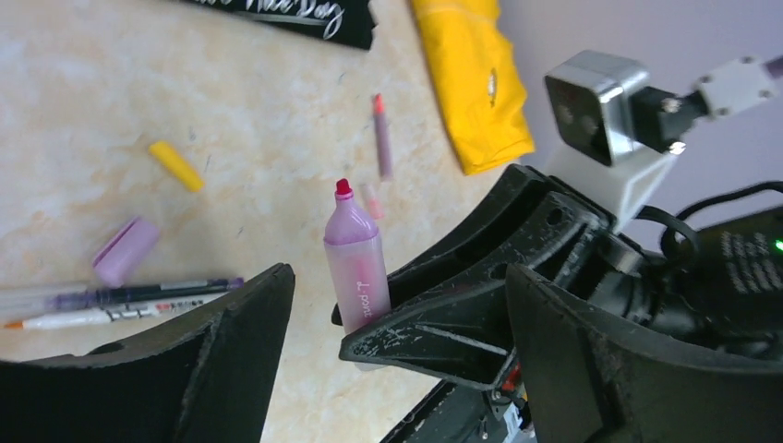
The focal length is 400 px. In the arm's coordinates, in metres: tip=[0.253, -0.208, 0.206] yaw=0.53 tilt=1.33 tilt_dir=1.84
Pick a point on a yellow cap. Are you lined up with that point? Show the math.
Yellow cap: at (164, 152)
Going straight down, the gripper lands at: (196, 315)
Offset right in the image ~ -0.045 m
Offset up in the image ~ 0.105 m
Image right, in the arm's axes = (cos(yaw), sin(yaw)) = (cos(0.53), sin(0.53)) = (0.863, 0.506)
Image up, in the arm's axes = (-sin(yaw), cos(yaw)) = (-0.506, 0.863)
Move = offset right * image right + offset up * image up = -0.045 * (0.863, 0.506) + 0.105 * (-0.506, 0.863) = (-0.092, 0.068) m
Target = tip + move = (0.253, -0.208) + (-0.092, 0.068) = (0.161, -0.140) m
Length of the move = sqrt((-0.092)**2 + 0.068**2) = 0.114 m
Lined up (within 0.02 m)? 0.114 >= 0.02, so no
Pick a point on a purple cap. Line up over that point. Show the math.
Purple cap: at (126, 249)
Going straight down, the gripper lands at: (196, 315)
Offset right in the image ~ -0.055 m
Offset up in the image ~ 0.032 m
Image right, in the arm's axes = (cos(yaw), sin(yaw)) = (cos(0.53), sin(0.53)) = (0.863, 0.506)
Image up, in the arm's axes = (-sin(yaw), cos(yaw)) = (-0.506, 0.863)
Move = offset right * image right + offset up * image up = -0.055 * (0.863, 0.506) + 0.032 * (-0.506, 0.863) = (-0.064, 0.000) m
Target = tip + move = (0.253, -0.208) + (-0.064, 0.000) = (0.189, -0.208) m
Length of the move = sqrt((-0.064)**2 + 0.000**2) = 0.064 m
Lined up already (within 0.02 m)? 0.064 >= 0.02, so no
